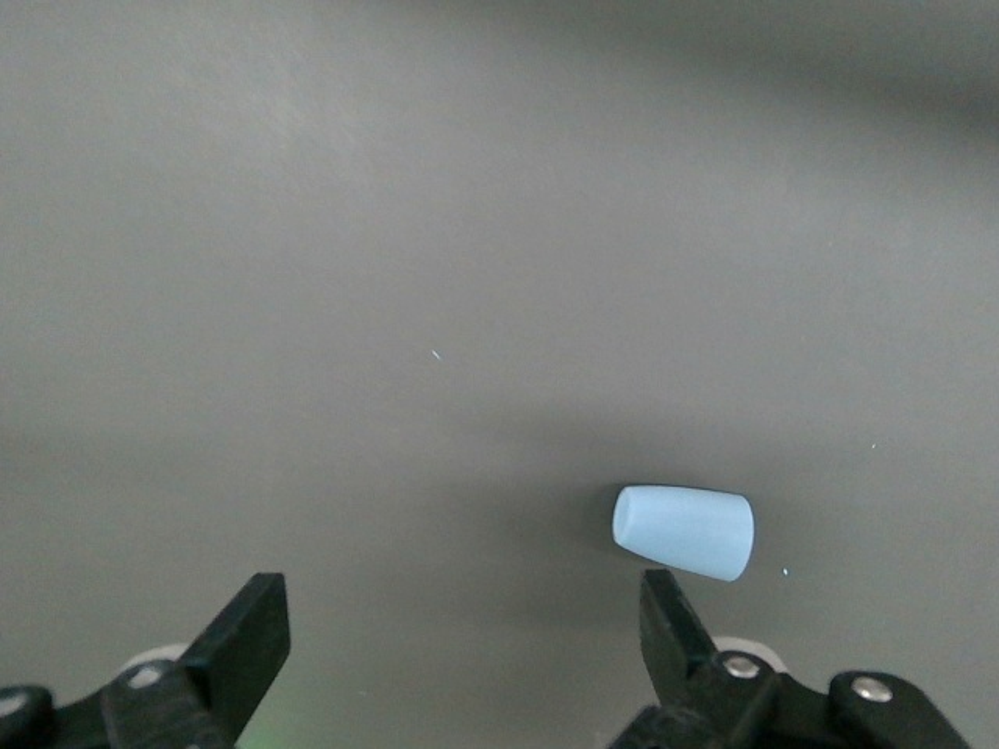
camera depth of the pale blue cup at (684, 531) ... 50.6 centimetres.
the pale blue cup at (684, 531) horizontal side vs hand ... Right.
